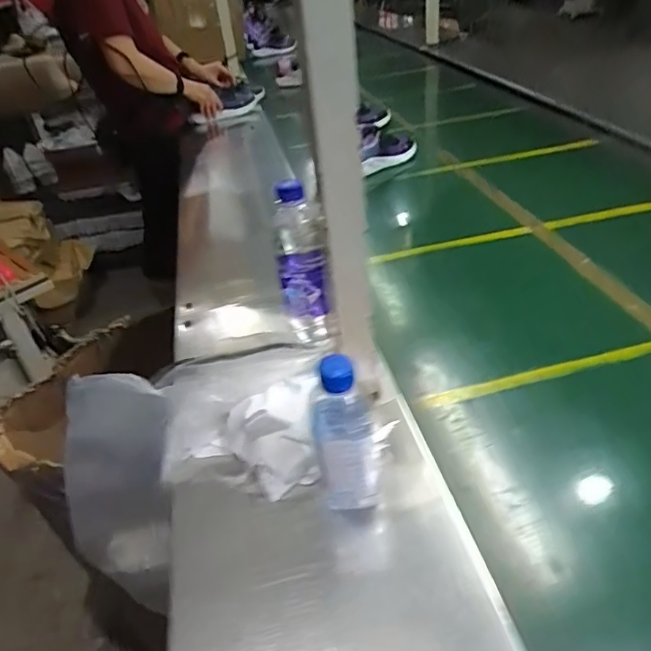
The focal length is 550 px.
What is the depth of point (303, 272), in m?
0.656
